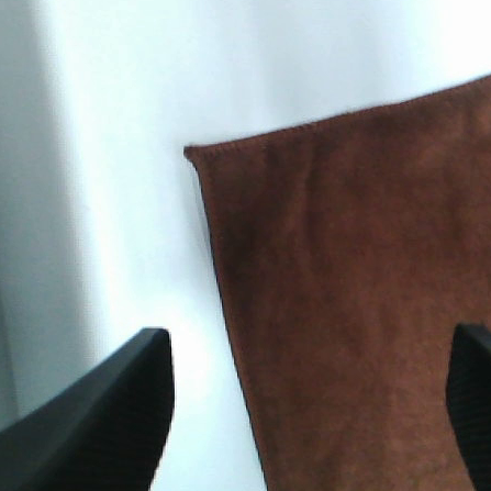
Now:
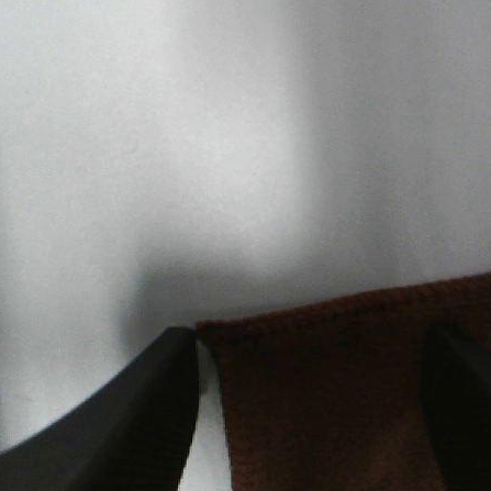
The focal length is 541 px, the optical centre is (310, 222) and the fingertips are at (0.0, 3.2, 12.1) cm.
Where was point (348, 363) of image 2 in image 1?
[268, 169]
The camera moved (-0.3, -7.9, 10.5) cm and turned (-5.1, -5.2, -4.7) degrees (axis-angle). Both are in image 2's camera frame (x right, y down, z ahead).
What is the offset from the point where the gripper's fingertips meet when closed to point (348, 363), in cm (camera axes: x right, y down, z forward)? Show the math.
Match in image 1: (268, 169)
Lens distortion: small
Corrected for the turn = (268, 169) rotated by (5.1, 5.2, 4.7) degrees = (323, 119)
Shift in y = 119 − 363 = -244 px
Pixels from centre = 119 − 222 = -103 px
Depth = (focal length × move down − pixels from centre × move ahead) / shift = (541 × (-7.9) − (-103) × 10.5) / (-244) = (-4273.9 − (-1081.5)) / (-244) = -3192.4 / (-244) = 13.1 cm
Right of the camera = (x − centre x) × depth / focal length = (348 − 310) × 13.1 / 541 = 0.9 cm
Down from the camera = (y − centre y) × depth / focal length = (363 − 222) × 13.1 / 541 = 3.4 cm
Offset = (right, down, depth) − fingertips = (0.9, 3.4, 13.1) − (0.0, 3.2, 12.1) = (0.9, 0.2, 1.0) cm
Between the fingers? maybe
